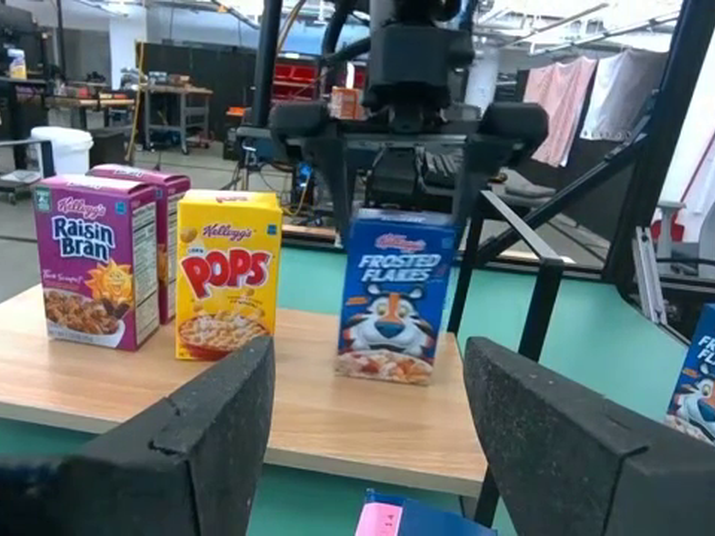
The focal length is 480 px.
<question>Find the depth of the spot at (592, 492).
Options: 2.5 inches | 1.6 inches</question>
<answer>2.5 inches</answer>
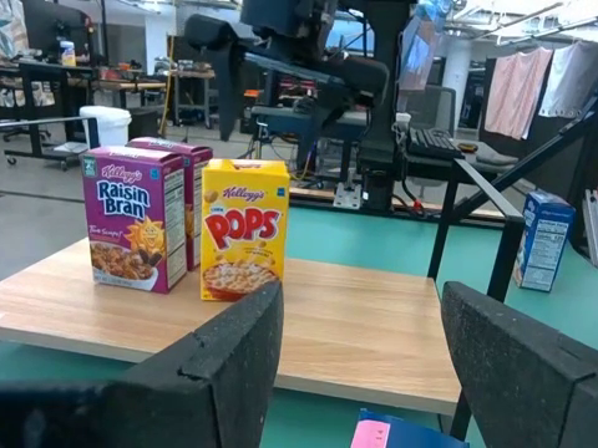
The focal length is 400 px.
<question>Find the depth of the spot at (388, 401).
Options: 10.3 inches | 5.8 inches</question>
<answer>10.3 inches</answer>
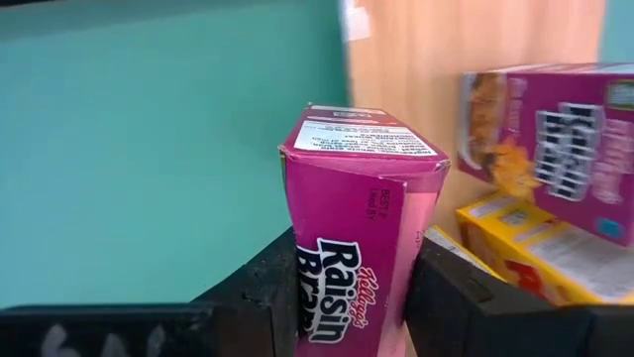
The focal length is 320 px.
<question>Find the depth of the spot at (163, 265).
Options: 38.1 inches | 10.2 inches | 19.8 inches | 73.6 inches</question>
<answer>10.2 inches</answer>
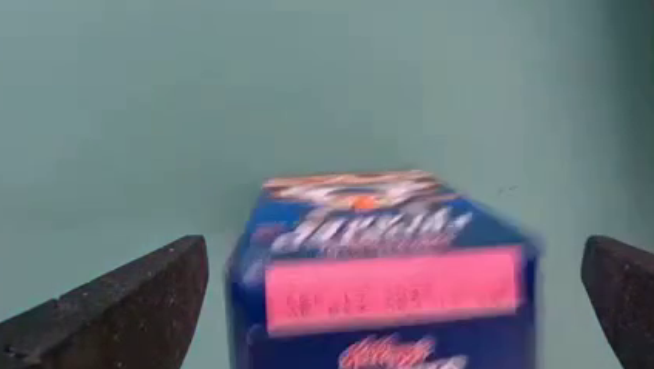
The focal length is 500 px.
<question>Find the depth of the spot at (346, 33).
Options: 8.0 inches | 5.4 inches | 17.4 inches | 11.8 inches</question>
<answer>8.0 inches</answer>
